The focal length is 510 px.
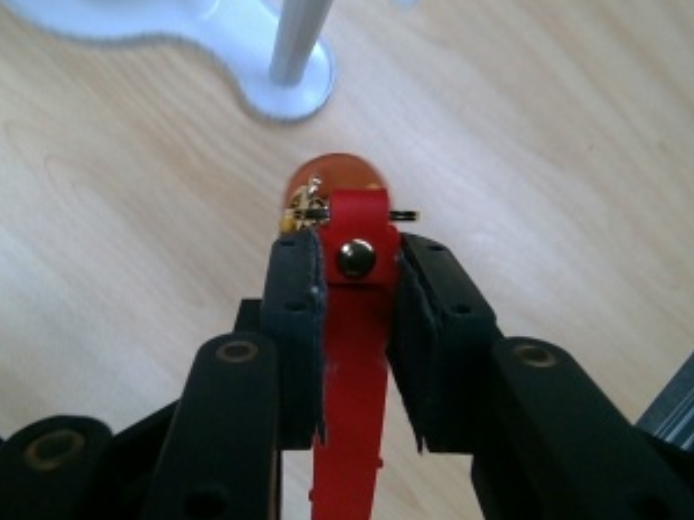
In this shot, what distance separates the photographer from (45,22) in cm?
26.7

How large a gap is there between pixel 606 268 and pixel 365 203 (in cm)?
31.8

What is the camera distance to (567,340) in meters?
0.36

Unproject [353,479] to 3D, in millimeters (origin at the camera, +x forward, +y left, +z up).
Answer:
(119, -1, -52)

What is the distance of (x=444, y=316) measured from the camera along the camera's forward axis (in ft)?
0.25

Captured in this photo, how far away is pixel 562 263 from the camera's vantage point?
0.35 m

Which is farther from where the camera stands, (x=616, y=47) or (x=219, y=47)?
(x=616, y=47)

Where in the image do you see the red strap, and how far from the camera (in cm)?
(351, 363), 10.4 cm

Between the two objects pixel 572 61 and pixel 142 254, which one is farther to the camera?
pixel 572 61

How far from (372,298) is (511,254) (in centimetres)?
26.6

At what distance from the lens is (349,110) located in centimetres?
31.6

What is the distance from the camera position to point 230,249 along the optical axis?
30.4cm

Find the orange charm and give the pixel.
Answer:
[335,182]

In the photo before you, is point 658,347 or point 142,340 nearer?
point 142,340

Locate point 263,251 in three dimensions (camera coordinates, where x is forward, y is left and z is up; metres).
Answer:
(0.308, 0.052, 0.005)

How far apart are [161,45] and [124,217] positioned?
104mm

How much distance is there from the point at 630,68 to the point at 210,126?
0.28 m

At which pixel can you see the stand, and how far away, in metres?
[288,84], 0.292 metres

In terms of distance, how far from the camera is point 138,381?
29.7 centimetres

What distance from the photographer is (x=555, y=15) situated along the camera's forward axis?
0.34m
